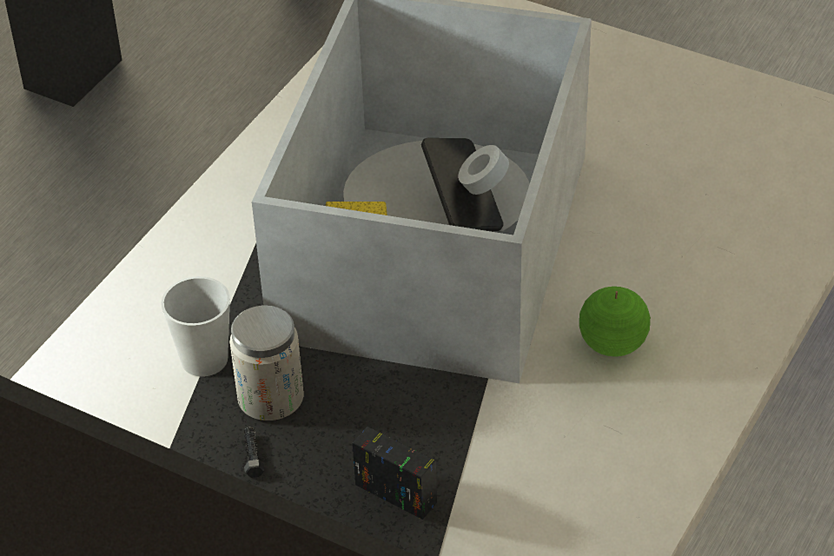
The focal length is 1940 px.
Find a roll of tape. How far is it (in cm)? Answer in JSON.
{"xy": [483, 169], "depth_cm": 226.6}
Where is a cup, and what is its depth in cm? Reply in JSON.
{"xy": [199, 323], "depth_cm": 215.5}
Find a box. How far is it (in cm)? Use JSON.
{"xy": [394, 473], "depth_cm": 204.8}
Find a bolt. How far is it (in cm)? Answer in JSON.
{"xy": [252, 453], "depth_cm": 212.6}
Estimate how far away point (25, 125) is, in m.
3.841
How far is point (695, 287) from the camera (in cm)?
231.2
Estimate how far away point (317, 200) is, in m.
2.346
